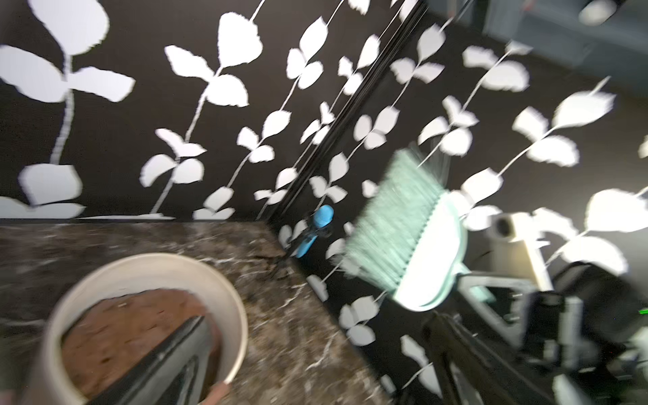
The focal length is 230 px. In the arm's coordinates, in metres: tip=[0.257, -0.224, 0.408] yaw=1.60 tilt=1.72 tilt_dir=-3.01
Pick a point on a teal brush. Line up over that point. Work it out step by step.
Teal brush: at (406, 243)
Where the gripper would land: below the image
Gap right in the image ~ 0.083 m
Gap up in the image ~ 0.119 m
Image right, in the arm's axes = (cos(yaw), sin(yaw)) = (cos(1.60), sin(1.60)) = (-0.029, 1.000)
Image up, in the arm's axes = (-sin(yaw), cos(yaw)) = (-1.000, -0.029)
Move = gap right * image right + gap up * image up = 0.083 * (-0.029, 1.000) + 0.119 * (-1.000, -0.029) = (-0.121, 0.080) m
New position = tip + move = (0.257, -0.224) + (-0.121, 0.080) = (0.136, -0.144) m
Length of the move = sqrt((-0.121)**2 + 0.080**2) = 0.145 m
Lined up already (within 0.02 m)? 0.145 >= 0.02, so no
